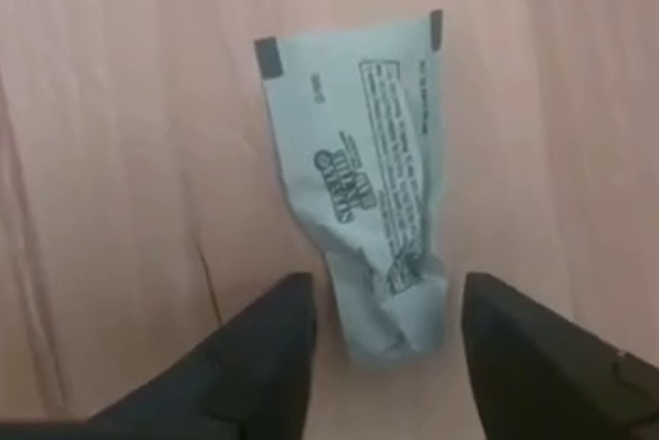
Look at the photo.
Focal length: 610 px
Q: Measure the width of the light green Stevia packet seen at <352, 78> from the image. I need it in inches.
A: Approximately 1.0 in.
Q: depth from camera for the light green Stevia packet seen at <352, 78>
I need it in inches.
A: Approximately 4.0 in.
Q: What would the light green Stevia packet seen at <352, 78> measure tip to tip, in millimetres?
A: Approximately 56 mm.
